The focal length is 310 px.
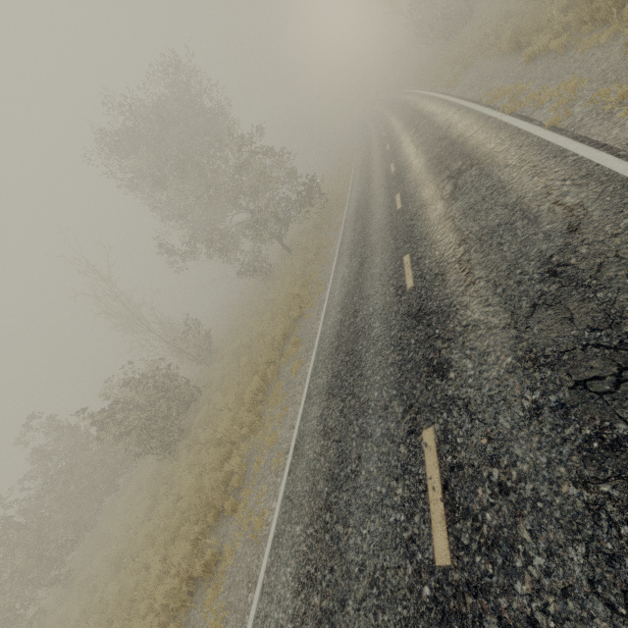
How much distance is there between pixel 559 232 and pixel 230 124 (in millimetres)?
22654

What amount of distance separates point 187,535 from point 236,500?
1.99 m

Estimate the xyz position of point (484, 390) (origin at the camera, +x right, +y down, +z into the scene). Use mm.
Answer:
(2144, 958, 3955)

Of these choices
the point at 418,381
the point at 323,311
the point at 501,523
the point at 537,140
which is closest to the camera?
the point at 501,523

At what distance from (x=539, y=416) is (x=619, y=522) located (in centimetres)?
103

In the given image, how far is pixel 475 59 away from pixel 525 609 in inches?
884

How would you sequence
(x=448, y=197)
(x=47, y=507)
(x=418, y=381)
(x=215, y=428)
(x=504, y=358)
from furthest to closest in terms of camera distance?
(x=47, y=507)
(x=215, y=428)
(x=448, y=197)
(x=418, y=381)
(x=504, y=358)

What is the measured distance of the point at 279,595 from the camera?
15.3 ft

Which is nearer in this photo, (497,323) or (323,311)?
(497,323)

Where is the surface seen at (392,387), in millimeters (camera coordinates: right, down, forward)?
(1351, 1250, 5371)

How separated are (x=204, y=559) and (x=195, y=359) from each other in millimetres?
18730

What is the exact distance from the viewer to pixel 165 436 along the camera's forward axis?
15492 millimetres

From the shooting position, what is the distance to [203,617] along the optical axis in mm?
5988

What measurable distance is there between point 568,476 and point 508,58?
15.8 meters

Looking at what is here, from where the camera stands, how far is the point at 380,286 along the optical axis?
27.0ft

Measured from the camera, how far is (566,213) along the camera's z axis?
475 cm

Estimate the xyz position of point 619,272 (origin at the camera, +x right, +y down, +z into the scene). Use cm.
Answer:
(348, -47, 358)

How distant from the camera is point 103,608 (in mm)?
10039

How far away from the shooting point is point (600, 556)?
7.70ft

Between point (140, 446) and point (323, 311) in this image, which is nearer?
point (323, 311)

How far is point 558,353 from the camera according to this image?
11.5ft

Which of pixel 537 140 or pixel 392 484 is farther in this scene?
pixel 537 140
